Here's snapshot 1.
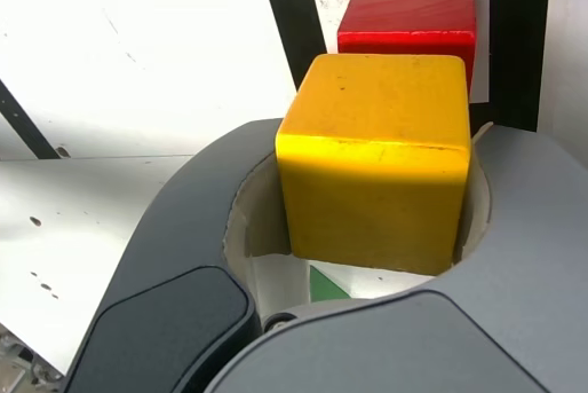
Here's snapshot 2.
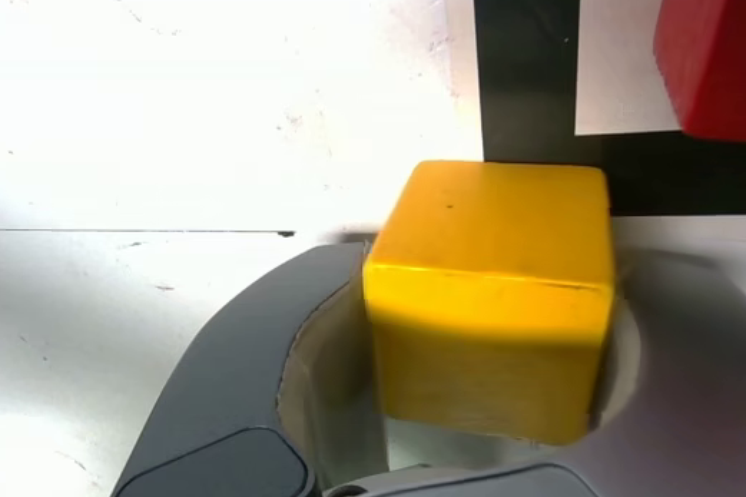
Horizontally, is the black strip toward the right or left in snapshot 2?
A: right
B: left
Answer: A: right
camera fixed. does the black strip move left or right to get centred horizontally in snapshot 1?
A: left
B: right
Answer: B: right
